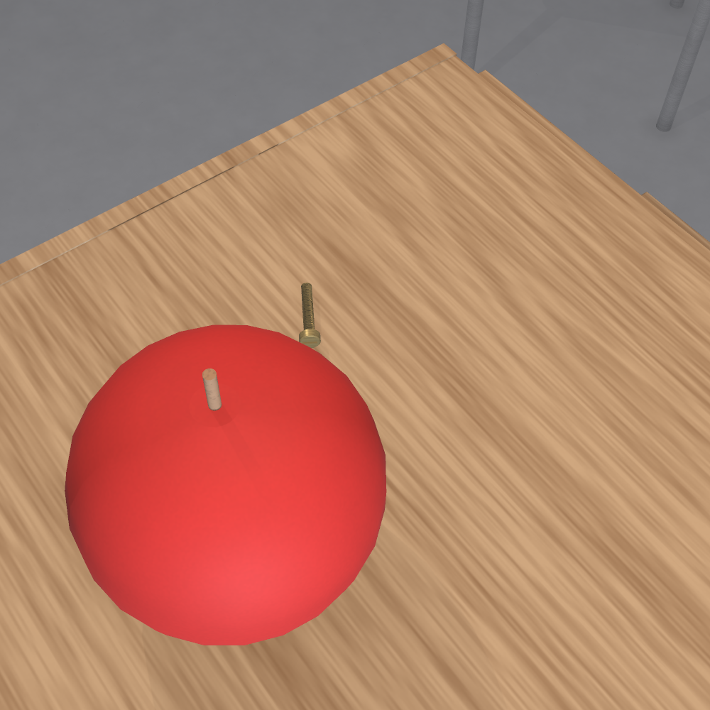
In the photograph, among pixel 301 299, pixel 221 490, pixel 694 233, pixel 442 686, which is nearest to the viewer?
pixel 221 490

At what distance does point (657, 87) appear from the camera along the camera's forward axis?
1.965 meters

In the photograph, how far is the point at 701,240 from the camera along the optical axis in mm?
491

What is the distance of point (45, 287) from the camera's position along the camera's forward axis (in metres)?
0.279

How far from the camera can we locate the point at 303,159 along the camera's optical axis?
0.309m

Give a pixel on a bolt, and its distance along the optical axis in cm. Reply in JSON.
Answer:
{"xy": [308, 319], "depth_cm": 26.9}

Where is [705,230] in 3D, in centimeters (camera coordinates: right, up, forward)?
(60.6, 21.5, 175.6)

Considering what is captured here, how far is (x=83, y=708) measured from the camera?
215 mm

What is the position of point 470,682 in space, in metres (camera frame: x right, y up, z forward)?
(0.025, -0.071, 0.219)

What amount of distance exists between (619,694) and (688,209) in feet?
5.528

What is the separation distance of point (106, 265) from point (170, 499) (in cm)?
12.1

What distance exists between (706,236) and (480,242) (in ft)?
5.164

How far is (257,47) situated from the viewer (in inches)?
79.31

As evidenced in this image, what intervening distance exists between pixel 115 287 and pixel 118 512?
0.109 metres

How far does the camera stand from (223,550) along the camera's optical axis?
18.1 cm

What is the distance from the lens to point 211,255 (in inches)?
11.28

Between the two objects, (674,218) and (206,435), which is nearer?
(206,435)

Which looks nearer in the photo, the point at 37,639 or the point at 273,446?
the point at 273,446
